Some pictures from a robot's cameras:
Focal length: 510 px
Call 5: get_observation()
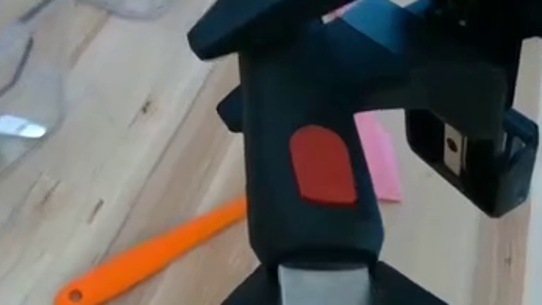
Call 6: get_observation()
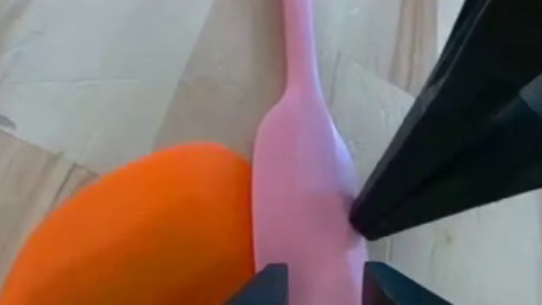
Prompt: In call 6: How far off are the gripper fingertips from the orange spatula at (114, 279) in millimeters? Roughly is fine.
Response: 44 mm.

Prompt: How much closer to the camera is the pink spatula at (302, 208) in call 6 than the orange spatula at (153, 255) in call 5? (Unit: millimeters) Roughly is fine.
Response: 148 mm.

